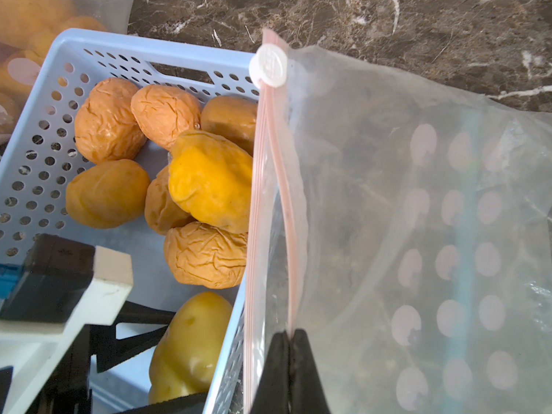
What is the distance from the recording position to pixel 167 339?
0.678 ft

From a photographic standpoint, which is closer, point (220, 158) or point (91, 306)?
point (91, 306)

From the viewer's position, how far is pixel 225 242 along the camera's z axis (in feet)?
0.656

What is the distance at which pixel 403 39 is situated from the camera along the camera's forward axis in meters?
0.249

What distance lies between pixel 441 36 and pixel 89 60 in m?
0.363

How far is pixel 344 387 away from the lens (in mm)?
198

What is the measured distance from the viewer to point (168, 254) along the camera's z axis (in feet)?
0.707

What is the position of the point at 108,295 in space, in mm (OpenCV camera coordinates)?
(-85, 42, 132)

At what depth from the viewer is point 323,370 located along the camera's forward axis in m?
0.198

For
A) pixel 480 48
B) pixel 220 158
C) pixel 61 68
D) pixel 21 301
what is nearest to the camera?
pixel 21 301

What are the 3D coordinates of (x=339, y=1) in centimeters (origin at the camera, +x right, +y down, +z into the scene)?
(7.4, -21.9, 27.5)

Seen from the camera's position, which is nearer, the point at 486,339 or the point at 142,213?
the point at 486,339

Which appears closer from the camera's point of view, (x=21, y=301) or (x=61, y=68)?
(x=21, y=301)

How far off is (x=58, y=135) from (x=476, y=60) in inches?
16.68

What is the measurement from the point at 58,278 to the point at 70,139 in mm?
219

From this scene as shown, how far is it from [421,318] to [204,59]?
0.268 m

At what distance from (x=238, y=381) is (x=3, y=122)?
1.094 feet

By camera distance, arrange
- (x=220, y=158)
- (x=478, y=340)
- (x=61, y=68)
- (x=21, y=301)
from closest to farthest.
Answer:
1. (x=21, y=301)
2. (x=220, y=158)
3. (x=478, y=340)
4. (x=61, y=68)

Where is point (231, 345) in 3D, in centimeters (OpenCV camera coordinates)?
(-2.7, 8.0, 15.5)

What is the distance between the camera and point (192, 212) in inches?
7.09

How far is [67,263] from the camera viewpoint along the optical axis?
12.0 centimetres

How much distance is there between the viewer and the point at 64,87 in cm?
25.7

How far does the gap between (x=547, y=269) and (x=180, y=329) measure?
11.85 inches
